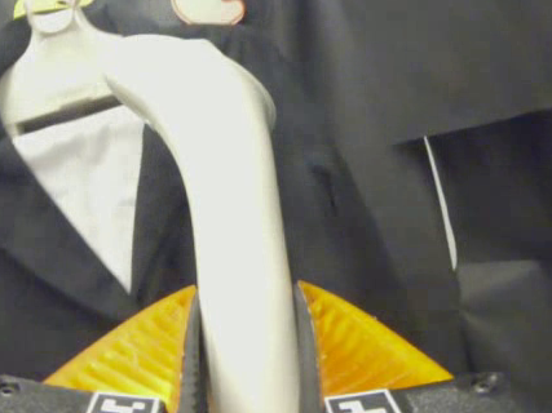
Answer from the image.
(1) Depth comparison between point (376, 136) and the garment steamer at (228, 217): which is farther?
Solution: point (376, 136)
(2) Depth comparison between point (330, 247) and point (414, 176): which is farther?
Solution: point (414, 176)
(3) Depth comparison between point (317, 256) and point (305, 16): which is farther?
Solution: point (305, 16)
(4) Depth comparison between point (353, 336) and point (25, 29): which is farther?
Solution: point (25, 29)
